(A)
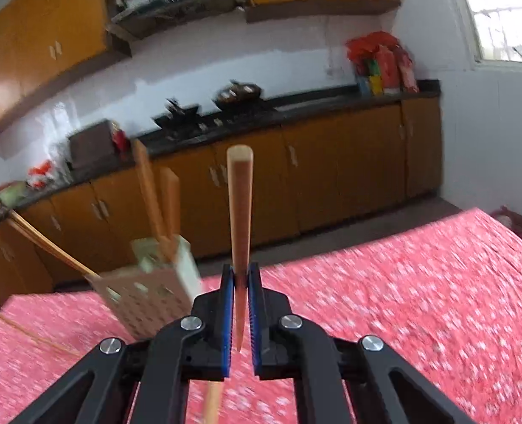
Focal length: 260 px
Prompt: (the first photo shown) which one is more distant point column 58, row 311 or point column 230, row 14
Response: Point column 230, row 14.

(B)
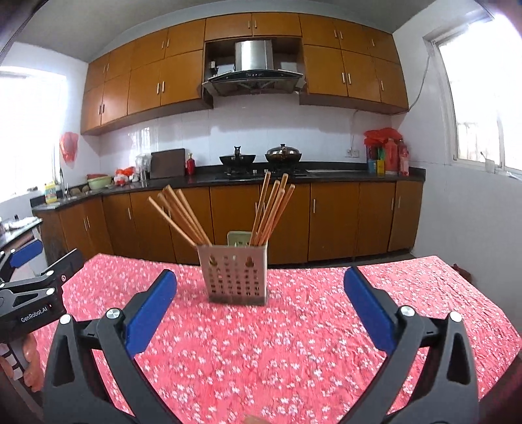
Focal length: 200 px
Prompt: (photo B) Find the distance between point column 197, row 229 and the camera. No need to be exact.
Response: I'd estimate 34 cm.

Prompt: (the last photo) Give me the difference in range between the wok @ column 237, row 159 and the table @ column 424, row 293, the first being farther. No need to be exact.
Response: By about 121 cm.

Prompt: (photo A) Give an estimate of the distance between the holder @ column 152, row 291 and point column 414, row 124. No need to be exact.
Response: Somewhere around 170 cm.

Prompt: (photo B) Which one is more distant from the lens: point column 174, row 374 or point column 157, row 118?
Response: point column 157, row 118

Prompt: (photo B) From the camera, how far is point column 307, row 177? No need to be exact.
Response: Approximately 146 cm.

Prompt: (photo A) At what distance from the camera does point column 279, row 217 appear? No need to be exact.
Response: I'd estimate 154 cm.

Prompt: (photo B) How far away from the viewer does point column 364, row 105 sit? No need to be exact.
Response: It's roughly 162 cm from the lens.

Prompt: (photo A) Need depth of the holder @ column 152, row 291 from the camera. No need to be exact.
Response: 27 cm.

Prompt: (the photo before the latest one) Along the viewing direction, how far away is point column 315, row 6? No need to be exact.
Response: Roughly 133 cm from the viewpoint.

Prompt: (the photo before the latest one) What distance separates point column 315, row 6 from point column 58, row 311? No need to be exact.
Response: 202 cm or so.

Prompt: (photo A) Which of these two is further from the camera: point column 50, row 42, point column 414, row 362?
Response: Point column 50, row 42 is deeper.

